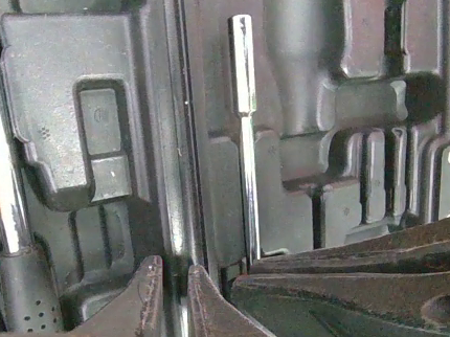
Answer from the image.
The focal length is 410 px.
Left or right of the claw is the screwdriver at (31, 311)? Left, that's it.
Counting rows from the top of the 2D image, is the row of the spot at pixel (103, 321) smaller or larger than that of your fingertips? The row number is larger for the spot at pixel (103, 321).
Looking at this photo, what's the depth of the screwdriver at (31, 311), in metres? 0.130 metres, roughly.
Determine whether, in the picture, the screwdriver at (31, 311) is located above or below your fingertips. The screwdriver at (31, 311) appears below the fingertips in the picture.
